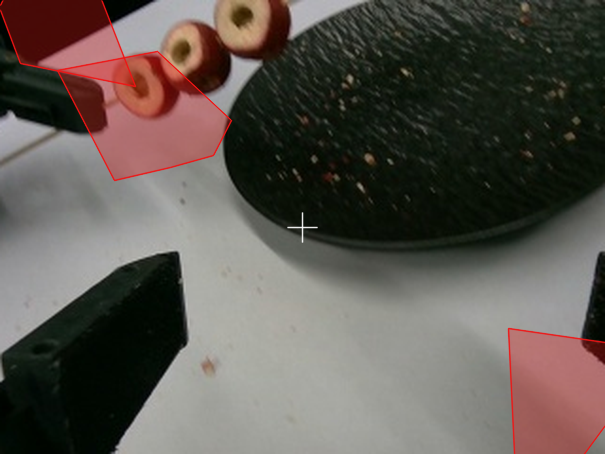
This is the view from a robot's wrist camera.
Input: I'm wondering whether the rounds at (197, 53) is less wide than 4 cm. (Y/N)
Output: Y
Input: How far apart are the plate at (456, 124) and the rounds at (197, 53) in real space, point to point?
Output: 12.2 cm
